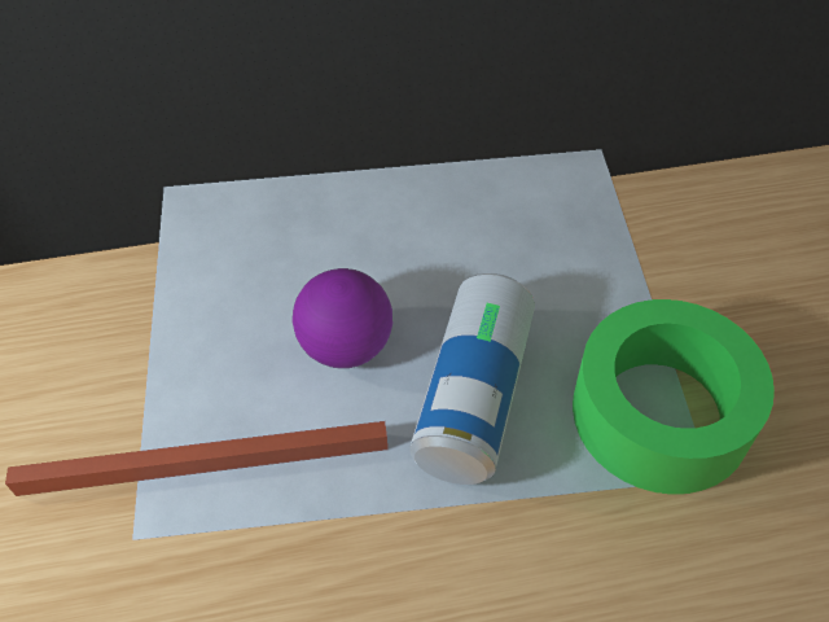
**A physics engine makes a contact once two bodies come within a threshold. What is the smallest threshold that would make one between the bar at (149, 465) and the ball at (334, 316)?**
4 centimeters

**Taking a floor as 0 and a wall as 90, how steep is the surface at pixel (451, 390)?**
20°

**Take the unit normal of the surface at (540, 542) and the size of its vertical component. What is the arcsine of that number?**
90°

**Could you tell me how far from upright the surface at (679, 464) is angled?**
0°

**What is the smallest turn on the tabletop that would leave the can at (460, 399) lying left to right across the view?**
75°

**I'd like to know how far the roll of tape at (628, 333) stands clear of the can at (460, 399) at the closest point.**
4 centimeters

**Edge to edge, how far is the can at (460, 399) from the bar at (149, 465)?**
2 centimeters

